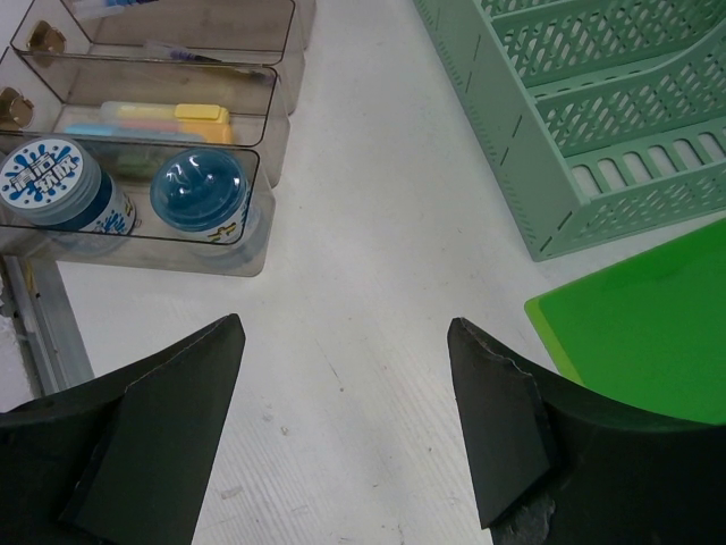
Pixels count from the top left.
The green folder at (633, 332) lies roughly 0.27 m from the fingertips.
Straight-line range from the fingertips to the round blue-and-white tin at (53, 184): 0.27 m.
